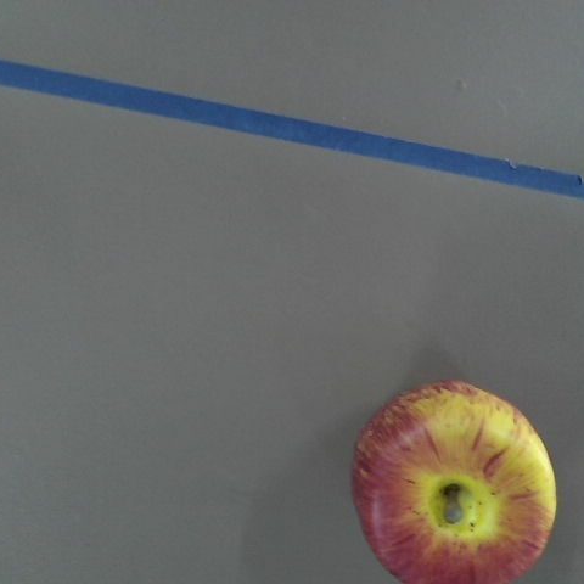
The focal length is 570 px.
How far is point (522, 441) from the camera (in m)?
0.187
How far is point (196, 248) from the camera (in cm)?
23.0
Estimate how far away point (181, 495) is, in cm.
23.1
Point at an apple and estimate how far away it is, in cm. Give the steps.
Position in the image: (454, 486)
Endpoints: (352, 482), (554, 482)
Apparent size = 554 - 352 = 202 px
True size ≈ 6.8 cm
Distance from the camera = focal length * true size / apparent size = 570 * 6.8 / 202 = 19.2 cm
